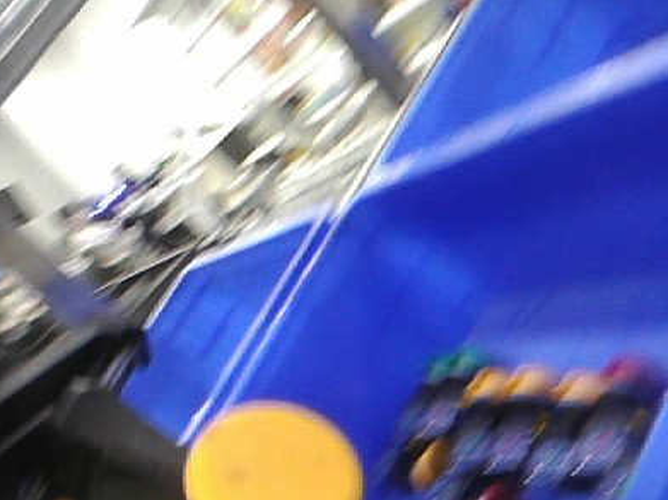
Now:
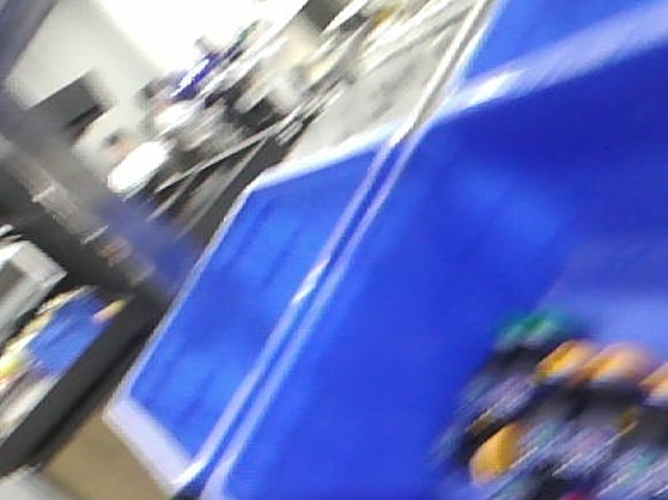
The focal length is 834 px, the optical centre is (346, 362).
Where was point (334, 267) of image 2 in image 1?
[275, 315]
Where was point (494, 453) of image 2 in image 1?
[427, 464]
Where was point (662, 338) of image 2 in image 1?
[563, 362]
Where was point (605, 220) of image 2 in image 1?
[512, 272]
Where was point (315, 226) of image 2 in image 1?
[250, 303]
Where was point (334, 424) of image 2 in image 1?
hidden
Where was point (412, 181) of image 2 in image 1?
[347, 241]
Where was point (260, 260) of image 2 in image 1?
[197, 335]
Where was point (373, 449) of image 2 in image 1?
hidden
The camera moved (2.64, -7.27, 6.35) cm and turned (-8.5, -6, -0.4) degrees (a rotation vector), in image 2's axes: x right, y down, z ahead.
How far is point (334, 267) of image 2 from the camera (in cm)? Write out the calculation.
Match in image 1: (275, 315)
Lens distortion: small
With the camera's turn undone = (275, 315) rotated by (8.5, 6, 0.4) degrees = (363, 189)
Shift in y = 189 - 267 = -78 px
Pixels from centre = 189 - 362 = -173 px
Depth = (focal length * move down - pixels from centre * move ahead) / shift = (834 * (-7.27) - (-173) * 6.35) / (-78) = (-6063.18 - (-1098.55)) / (-78) = -4964.63 / (-78) = 63.6 cm
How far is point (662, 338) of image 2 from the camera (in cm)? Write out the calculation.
Match in image 1: (563, 362)
Lens distortion: small
With the camera's turn undone = (563, 362) rotated by (8.5, 6, 0.4) degrees = (663, 237)
Shift in y = 237 - 338 = -101 px
Pixels from centre = 237 - 362 = -125 px
Depth = (focal length * move down - pixels from centre * move ahead) / shift = (834 * (-7.27) - (-125) * 6.35) / (-101) = (-6063.18 - (-793.75)) / (-101) = -5269.43 / (-101) = 52.2 cm
